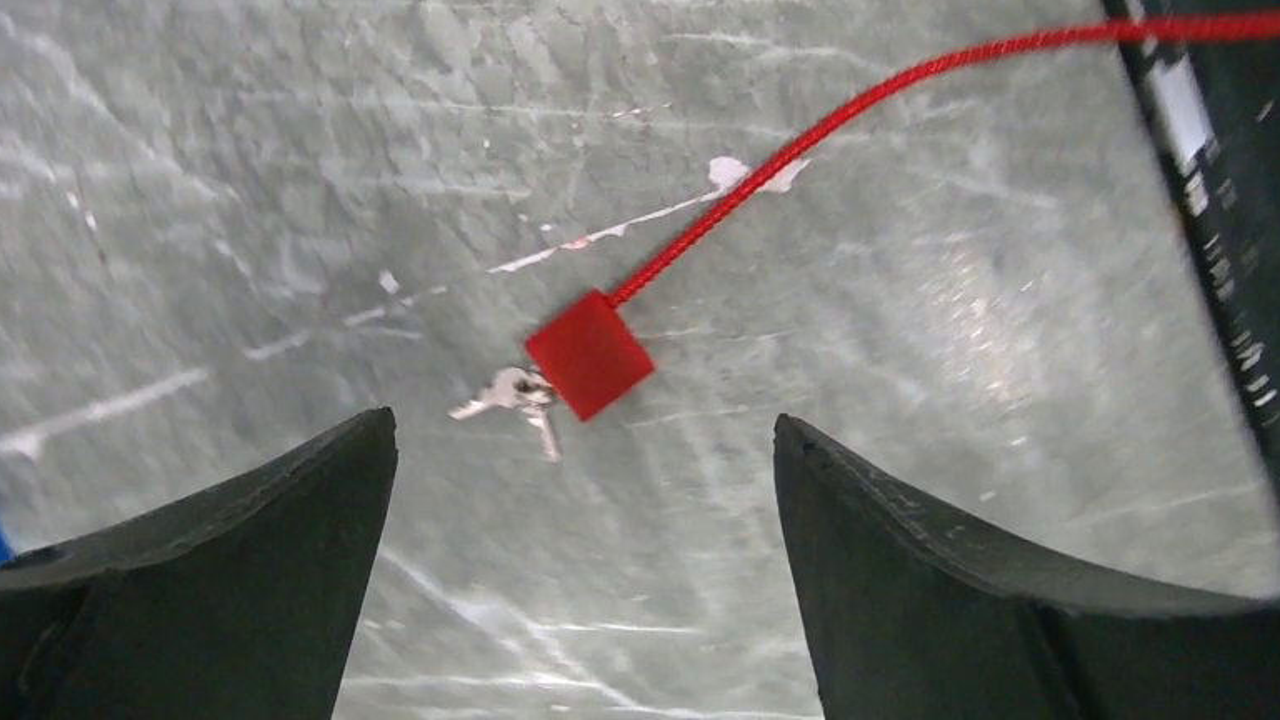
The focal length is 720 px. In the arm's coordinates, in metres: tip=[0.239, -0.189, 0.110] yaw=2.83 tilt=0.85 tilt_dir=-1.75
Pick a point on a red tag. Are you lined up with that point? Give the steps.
Red tag: pixel (590, 357)
Going straight down, the gripper lands at: (640, 363)
Offset right in the image ≈ -0.017 m
Offset up in the image ≈ 0.002 m
Image right, in the arm's axes = (cos(yaw), sin(yaw)) = (cos(2.83), sin(2.83)) = (-0.952, 0.307)
Image up, in the arm's axes = (-sin(yaw), cos(yaw)) = (-0.307, -0.952)
Move = offset right · image right + offset up · image up = -0.017 · (-0.952, 0.307) + 0.002 · (-0.307, -0.952) = (0.016, -0.007) m
Target = tip + move = (0.239, -0.189) + (0.016, -0.007) = (0.255, -0.196) m
Distance to move = √(0.016² + (-0.007)²) = 0.017 m
Lined up (within 0.02 m)? 0.017 < 0.02, so yes
